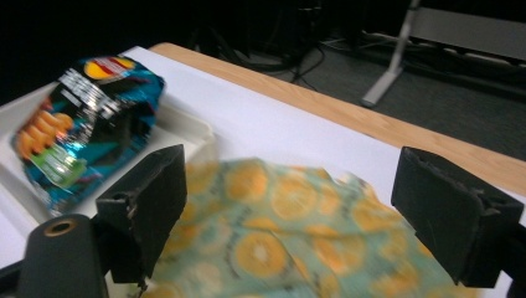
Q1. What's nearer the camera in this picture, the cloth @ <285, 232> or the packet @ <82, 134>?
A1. The cloth

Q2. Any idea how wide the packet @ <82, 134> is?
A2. 12.3 centimeters

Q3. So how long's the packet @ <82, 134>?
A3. 18.3 centimeters

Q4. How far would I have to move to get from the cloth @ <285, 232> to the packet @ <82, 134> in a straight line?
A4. 24.9 centimeters

